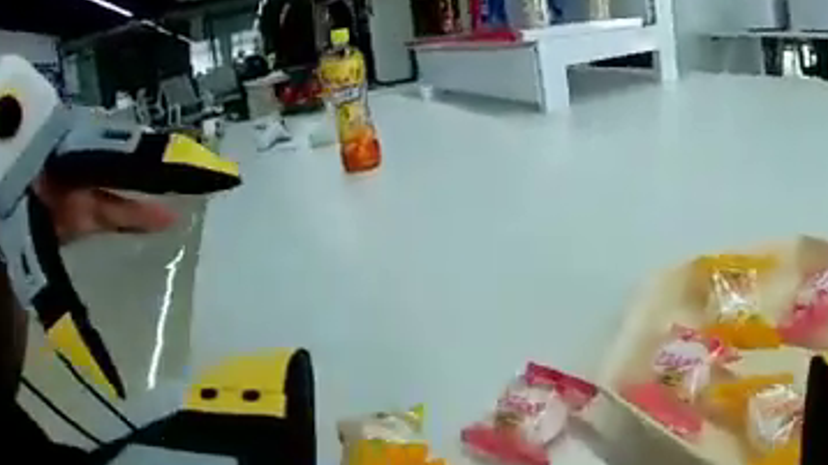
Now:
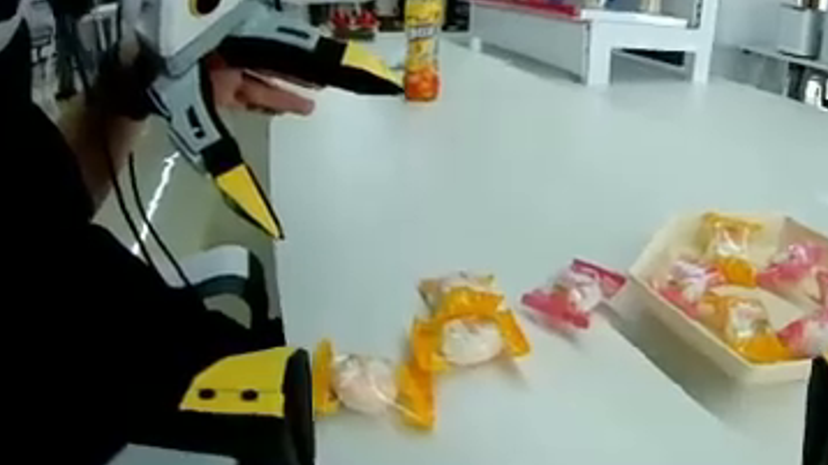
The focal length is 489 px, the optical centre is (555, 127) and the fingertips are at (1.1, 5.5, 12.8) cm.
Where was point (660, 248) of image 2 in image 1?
[641, 326]
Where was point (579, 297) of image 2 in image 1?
[532, 428]
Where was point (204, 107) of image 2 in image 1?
[33, 247]
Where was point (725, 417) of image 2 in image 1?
out of view
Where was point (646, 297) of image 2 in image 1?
[625, 413]
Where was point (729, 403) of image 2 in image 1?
out of view
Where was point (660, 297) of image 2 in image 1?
[642, 413]
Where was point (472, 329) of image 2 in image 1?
out of view
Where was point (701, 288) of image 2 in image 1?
[706, 372]
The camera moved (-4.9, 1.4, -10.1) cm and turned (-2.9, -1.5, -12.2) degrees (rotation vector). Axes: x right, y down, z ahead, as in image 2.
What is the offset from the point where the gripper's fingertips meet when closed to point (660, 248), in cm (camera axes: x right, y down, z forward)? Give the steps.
Same point in image 1: (641, 326)
Lens distortion: too large to triangulate
Estimated depth ≈ 36.1 cm
Right of the camera ≈ 8.1 cm
Down from the camera ≈ 9.3 cm
From the fingertips = (right, down, depth) − fingertips = (8.1, 9.3, 36.1) − (1.1, 5.5, 12.8) = (7.0, 3.8, 23.3) cm
Between the fingers? no
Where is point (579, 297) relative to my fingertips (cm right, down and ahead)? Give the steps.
Same point in image 1: (532, 428)
Lens distortion: too large to triangulate
Estimated depth ≈ 30.2 cm
Right of the camera ≈ 1.5 cm
Down from the camera ≈ 11.0 cm
From the fingertips = (right, down, depth) − fingertips = (1.5, 11.0, 30.2) − (1.1, 5.5, 12.8) = (0.4, 5.5, 17.4) cm
Between the fingers? no
